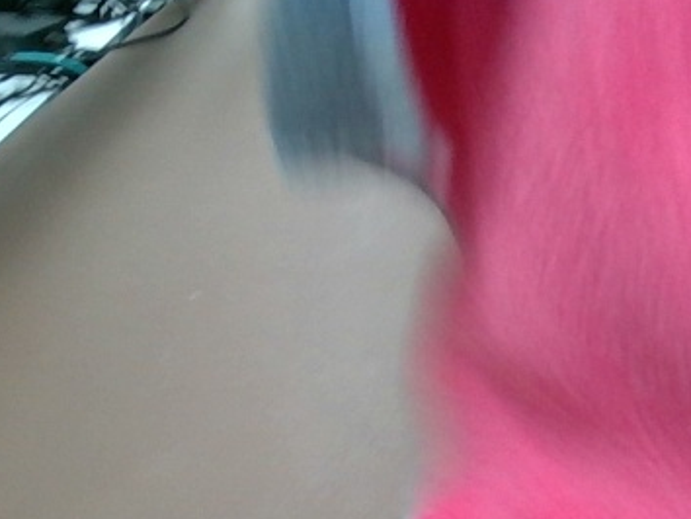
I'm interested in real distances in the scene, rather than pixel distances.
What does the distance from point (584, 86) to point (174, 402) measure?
0.377m

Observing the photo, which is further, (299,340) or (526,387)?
(299,340)

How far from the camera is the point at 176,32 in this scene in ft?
3.728

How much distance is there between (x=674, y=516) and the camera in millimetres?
107

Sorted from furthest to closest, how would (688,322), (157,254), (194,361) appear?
(157,254), (194,361), (688,322)

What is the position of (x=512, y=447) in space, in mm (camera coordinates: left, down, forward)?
(-29, 33, 127)

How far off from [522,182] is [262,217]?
1.705ft

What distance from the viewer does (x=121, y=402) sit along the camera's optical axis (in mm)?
465

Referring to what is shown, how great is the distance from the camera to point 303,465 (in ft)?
1.320

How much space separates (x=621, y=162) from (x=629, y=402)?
4.0 cm

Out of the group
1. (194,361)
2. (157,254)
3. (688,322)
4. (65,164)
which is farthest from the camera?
(65,164)

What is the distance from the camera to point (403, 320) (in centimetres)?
50.0

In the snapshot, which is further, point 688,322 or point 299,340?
point 299,340

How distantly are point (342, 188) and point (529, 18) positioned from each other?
21.28 inches

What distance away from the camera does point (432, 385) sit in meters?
0.166

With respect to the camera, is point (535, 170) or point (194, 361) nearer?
point (535, 170)

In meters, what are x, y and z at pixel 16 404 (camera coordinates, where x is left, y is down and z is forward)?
(0.195, 0.088, 0.475)

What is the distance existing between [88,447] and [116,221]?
10.60 inches

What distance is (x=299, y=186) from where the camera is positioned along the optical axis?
68.5 cm

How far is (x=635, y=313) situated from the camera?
0.388 ft

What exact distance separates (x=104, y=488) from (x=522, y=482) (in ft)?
1.104

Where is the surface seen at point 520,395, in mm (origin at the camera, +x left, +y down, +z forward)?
(-31, 24, 130)

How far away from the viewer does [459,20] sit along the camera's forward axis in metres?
0.148
